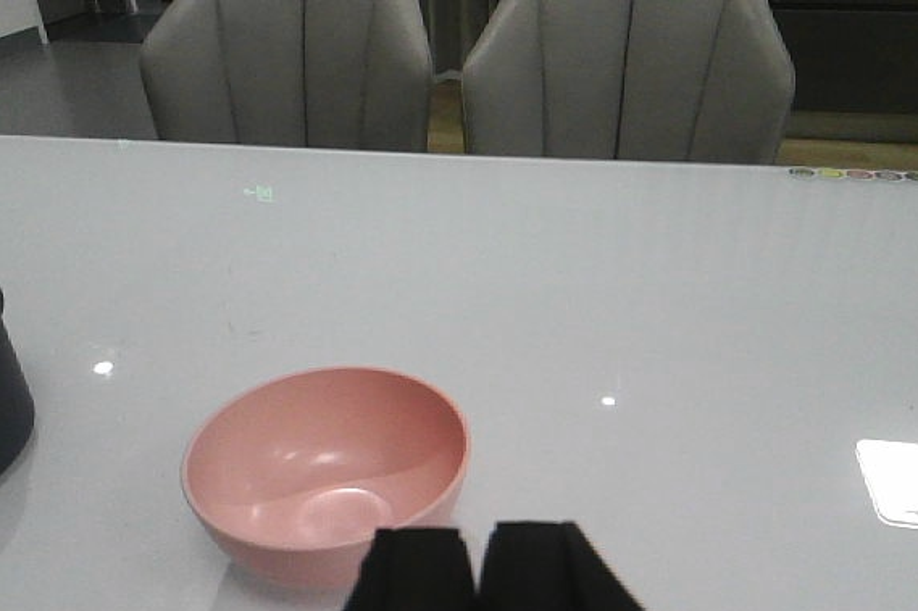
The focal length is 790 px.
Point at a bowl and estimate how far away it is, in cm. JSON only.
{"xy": [325, 458], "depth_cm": 42.6}
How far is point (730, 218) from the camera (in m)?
0.732
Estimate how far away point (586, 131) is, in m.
1.259
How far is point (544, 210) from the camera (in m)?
0.756
